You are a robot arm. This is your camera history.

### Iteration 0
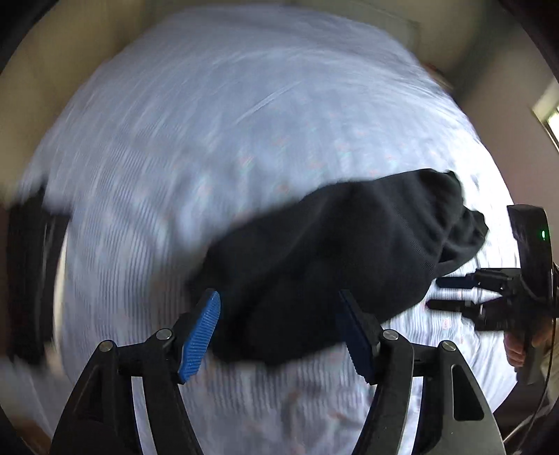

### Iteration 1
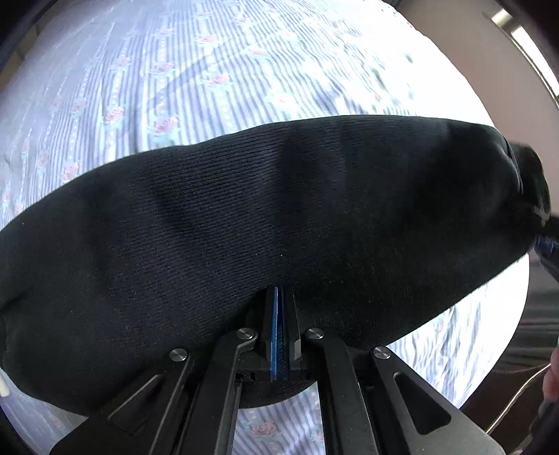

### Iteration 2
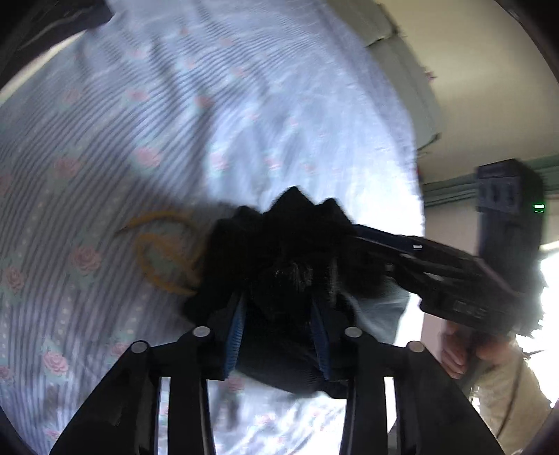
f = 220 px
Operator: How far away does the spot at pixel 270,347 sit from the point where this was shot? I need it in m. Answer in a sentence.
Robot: That's 0.122 m.
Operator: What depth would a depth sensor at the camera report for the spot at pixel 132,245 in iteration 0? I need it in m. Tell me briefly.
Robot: Roughly 0.222 m.
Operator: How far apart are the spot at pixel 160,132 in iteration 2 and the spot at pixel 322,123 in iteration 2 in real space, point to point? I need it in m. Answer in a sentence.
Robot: My estimate is 0.265 m.
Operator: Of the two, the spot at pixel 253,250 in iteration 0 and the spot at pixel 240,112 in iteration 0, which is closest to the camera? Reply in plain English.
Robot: The spot at pixel 253,250 in iteration 0, by the look of it.
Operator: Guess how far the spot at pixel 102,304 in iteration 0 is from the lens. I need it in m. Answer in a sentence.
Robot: It's 0.192 m away.
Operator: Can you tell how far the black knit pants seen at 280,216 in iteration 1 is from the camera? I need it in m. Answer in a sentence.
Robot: Its depth is about 0.119 m.
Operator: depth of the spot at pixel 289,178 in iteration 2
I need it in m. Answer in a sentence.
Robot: Its depth is about 0.236 m.
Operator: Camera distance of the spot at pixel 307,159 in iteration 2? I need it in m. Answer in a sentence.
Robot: The spot at pixel 307,159 in iteration 2 sits about 0.266 m away.
